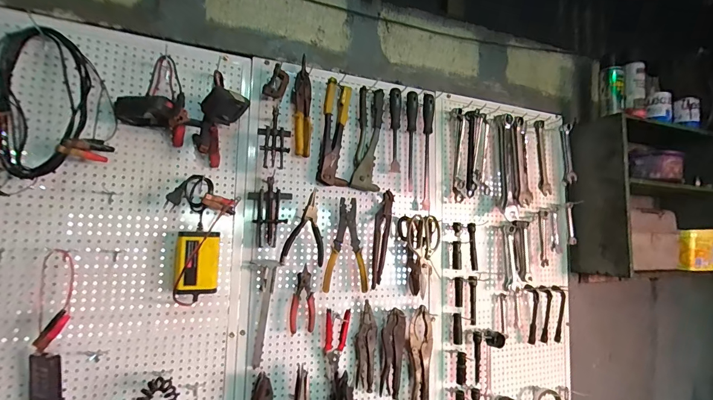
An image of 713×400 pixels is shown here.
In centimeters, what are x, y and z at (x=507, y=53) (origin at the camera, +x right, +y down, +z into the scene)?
(49.1, -47.7, 120.3)

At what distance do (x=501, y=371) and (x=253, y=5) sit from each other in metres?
1.185

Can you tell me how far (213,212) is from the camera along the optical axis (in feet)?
2.605

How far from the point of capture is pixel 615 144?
1116 millimetres

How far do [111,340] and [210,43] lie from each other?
659 millimetres

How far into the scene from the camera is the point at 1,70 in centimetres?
66.1

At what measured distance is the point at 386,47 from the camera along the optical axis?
101.7 centimetres

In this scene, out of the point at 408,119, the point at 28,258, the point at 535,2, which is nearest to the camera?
the point at 28,258

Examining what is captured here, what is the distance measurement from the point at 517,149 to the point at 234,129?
31.25 inches

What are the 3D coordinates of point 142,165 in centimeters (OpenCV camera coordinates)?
(-45.2, -7.3, 77.8)

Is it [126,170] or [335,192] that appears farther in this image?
[335,192]

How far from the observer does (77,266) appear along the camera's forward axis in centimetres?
71.7

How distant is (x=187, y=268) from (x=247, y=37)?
542 mm

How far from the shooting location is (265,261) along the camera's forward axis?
85.0 centimetres

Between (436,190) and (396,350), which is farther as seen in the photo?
(436,190)

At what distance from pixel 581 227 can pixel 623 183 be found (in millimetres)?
196

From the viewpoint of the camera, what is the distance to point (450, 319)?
101.7 centimetres

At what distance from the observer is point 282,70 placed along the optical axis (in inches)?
33.85

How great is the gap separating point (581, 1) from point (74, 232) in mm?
1852

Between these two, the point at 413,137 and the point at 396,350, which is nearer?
the point at 396,350

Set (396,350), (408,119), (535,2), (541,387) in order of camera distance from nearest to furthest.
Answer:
(396,350) < (408,119) < (541,387) < (535,2)

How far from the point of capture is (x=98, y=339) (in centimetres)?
72.5

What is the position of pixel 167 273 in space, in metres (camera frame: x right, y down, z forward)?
(-0.404, 0.158, 0.791)
